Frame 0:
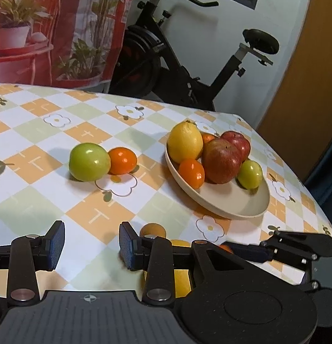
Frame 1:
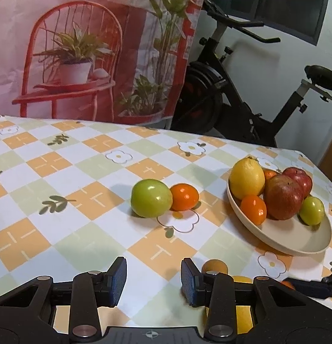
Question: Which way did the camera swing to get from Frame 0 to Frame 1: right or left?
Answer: left

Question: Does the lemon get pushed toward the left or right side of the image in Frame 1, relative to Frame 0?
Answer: right

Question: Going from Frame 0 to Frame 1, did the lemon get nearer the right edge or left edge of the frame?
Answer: right edge

